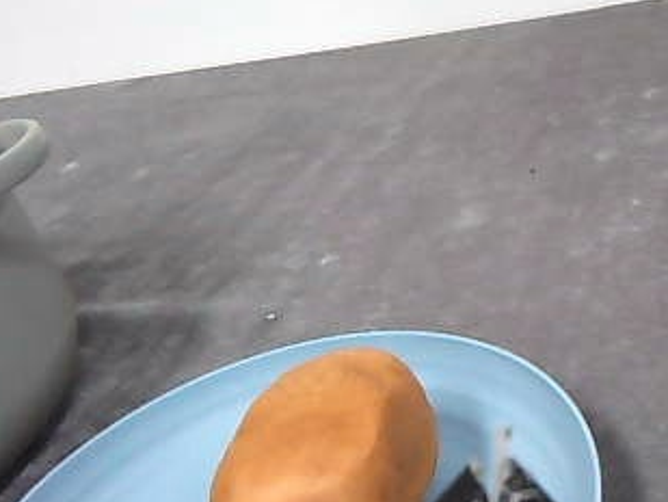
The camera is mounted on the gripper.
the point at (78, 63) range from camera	96.1 centimeters
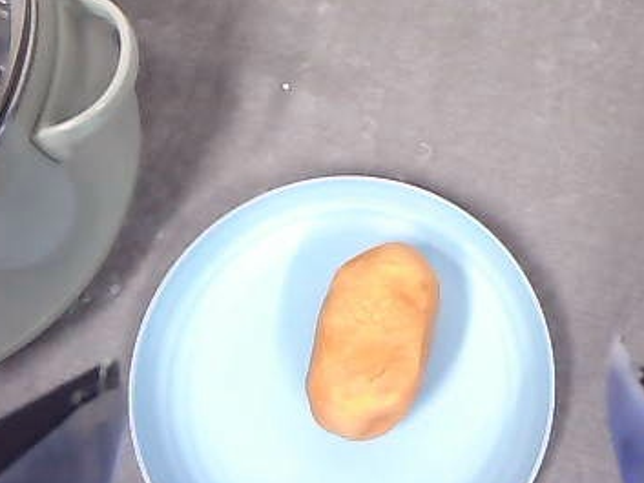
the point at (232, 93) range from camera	47.6 centimeters
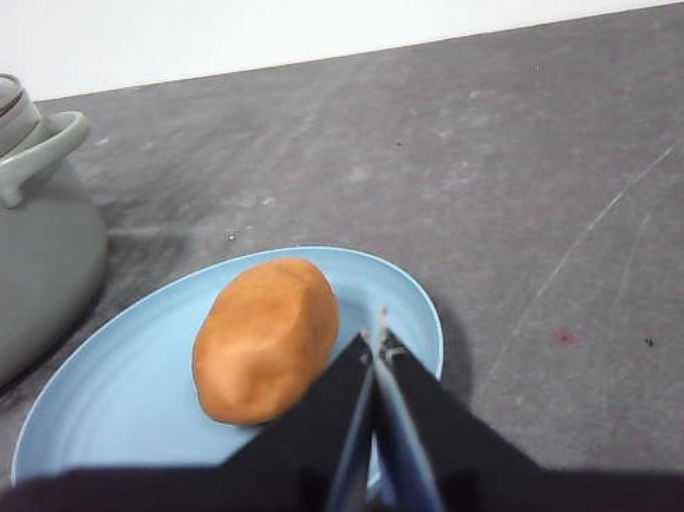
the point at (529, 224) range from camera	38.2 centimeters
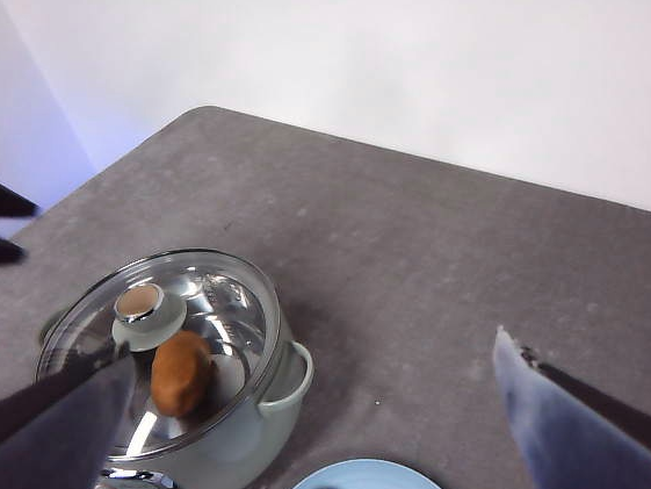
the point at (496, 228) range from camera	73.3 centimeters
